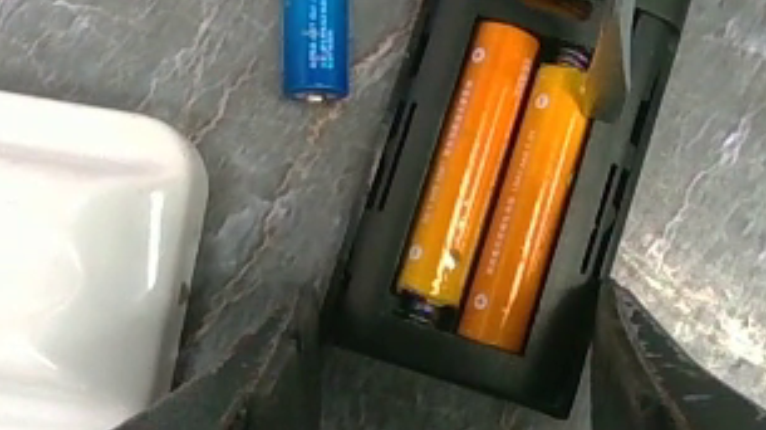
Can you tell how far the orange battery at (463, 182) is from the camera?
A: 12 inches
B: 6 inches
B

What is the length of the orange battery at (463, 182) at its widest or tallest, whichever is longer?
A: 1 inch
B: 3 inches
C: 2 inches
C

